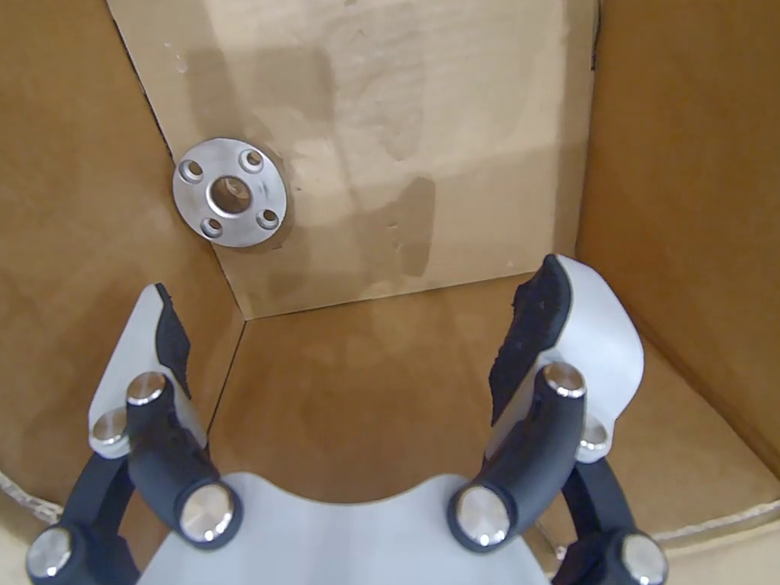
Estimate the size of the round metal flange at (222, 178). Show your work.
True span ≈ 5.4 cm
Opposite edges: (204, 142), (255, 244)
Span in pixels = √((255 − 204)² + (244 − 142)²) = 114 px
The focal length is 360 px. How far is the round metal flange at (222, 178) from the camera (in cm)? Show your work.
Distance = focal length × true span ÷ span in pixels = 360 × 5.4 ÷ 114 = 17.1 cm
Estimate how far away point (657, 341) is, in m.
0.162
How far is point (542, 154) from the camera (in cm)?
19.1
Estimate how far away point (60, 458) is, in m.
0.100
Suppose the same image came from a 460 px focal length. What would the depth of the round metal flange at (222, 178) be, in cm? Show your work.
Distance = focal length × true span ÷ span in pixels = 460 × 5.4 ÷ 114 = 21.8 cm
